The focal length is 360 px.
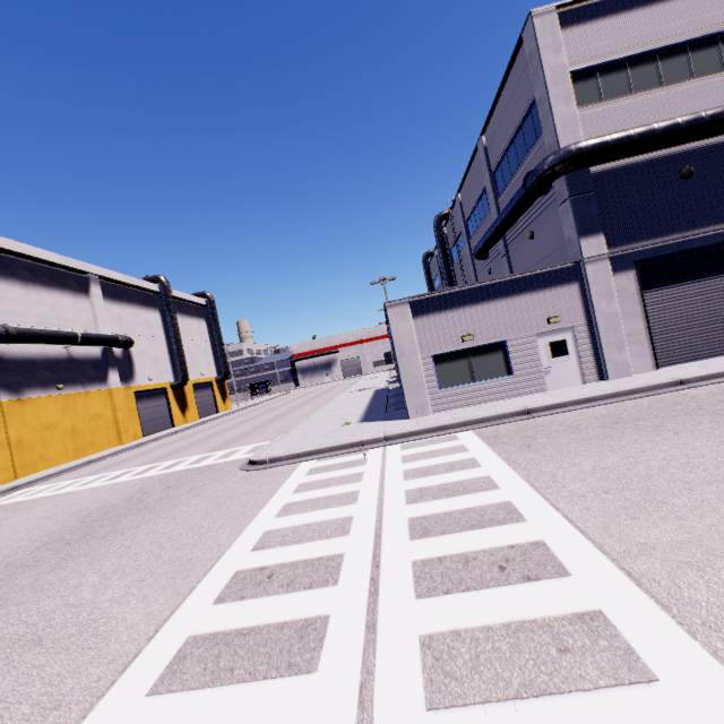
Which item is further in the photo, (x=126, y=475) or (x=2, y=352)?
(x=2, y=352)

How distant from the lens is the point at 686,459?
6.64 metres

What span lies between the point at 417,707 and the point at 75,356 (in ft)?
113

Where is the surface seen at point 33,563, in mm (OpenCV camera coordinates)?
(-7525, 4624, 8289)

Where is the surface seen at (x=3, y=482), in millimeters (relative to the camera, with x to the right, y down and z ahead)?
(-21126, 7109, 21359)

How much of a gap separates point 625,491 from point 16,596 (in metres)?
11.1

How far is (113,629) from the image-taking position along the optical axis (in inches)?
201

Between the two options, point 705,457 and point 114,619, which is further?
point 705,457

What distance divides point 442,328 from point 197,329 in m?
41.5

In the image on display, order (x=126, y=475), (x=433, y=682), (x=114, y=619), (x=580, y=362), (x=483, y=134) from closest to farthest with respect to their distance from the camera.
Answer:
(x=433, y=682), (x=114, y=619), (x=580, y=362), (x=126, y=475), (x=483, y=134)

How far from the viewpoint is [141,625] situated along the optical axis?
16.6 feet

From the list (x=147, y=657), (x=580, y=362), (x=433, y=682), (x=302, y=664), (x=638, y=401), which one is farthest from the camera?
(x=580, y=362)

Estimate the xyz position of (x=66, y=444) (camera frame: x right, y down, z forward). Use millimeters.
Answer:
(-21464, 5951, 26266)

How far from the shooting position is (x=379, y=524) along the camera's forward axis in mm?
6633

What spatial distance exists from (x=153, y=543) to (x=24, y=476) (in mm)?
22791

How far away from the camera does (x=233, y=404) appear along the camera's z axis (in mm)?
71938

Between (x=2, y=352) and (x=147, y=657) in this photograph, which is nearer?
(x=147, y=657)

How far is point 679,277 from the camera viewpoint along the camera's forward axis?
47.7 feet

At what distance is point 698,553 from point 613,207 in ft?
47.8

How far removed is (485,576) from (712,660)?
209cm

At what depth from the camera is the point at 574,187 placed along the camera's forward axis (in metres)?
14.3

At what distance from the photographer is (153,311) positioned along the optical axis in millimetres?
39469

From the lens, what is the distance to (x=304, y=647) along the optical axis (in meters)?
4.02
